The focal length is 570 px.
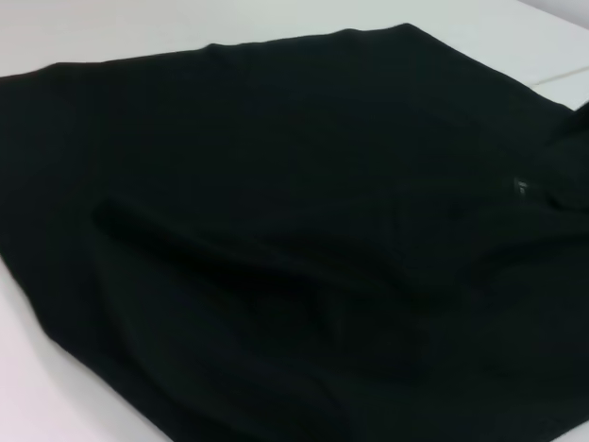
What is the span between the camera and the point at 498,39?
2.392 ft

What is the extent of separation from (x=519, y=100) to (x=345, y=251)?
32.8 centimetres

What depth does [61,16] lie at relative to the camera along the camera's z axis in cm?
55.7

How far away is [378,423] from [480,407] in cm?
5.2

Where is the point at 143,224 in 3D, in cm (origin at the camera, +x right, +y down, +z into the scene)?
(-8.6, 0.2, 33.0)

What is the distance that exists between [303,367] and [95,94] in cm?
28.5

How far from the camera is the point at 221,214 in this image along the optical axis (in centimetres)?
34.8

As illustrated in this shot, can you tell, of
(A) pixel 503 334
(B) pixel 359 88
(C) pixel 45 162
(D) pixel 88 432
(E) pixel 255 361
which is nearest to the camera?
(D) pixel 88 432

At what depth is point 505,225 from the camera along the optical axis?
0.387 meters

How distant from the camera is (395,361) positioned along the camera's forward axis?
280 millimetres

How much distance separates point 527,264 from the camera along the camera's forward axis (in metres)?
0.359

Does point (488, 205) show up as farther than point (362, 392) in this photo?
Yes

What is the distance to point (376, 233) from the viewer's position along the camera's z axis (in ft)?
1.182

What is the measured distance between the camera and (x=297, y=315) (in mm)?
294

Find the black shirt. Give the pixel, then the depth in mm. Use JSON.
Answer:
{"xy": [297, 231], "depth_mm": 349}

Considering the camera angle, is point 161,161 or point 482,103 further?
point 482,103

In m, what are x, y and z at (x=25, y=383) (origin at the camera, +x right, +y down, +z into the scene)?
(-0.111, 0.068, 0.240)

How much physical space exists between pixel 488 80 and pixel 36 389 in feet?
1.700
